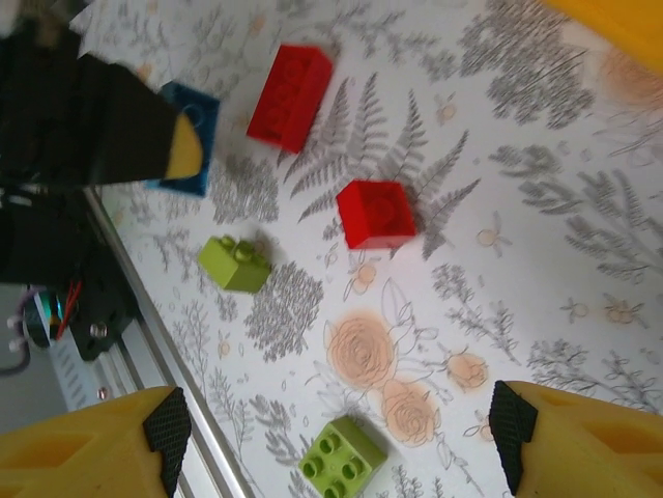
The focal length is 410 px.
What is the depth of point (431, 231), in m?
0.216
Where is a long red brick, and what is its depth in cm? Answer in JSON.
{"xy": [290, 91], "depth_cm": 25.1}
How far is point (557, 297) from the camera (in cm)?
18.3
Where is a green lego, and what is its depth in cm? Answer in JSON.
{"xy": [232, 264], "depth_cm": 23.9}
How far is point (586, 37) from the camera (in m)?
0.193
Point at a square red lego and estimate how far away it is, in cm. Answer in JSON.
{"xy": [378, 213], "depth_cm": 20.4}
